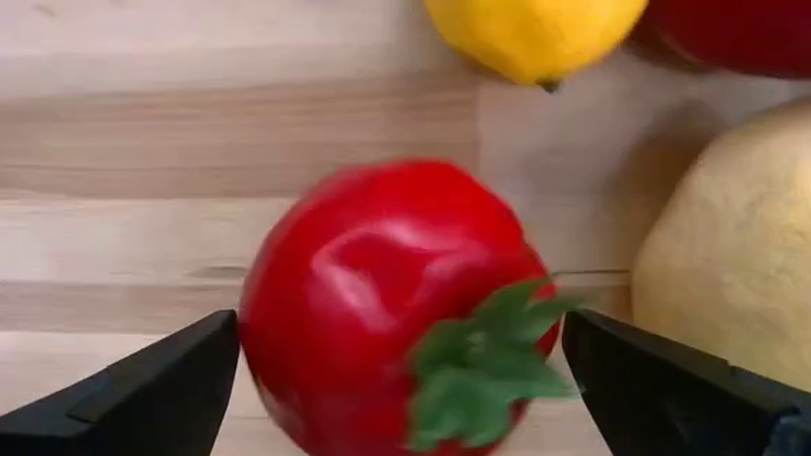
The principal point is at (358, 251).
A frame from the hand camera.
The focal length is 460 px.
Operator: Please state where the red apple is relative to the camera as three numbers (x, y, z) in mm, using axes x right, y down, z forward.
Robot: 78, -46, 96
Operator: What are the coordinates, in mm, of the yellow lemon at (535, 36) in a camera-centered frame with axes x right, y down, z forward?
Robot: 35, -45, 96
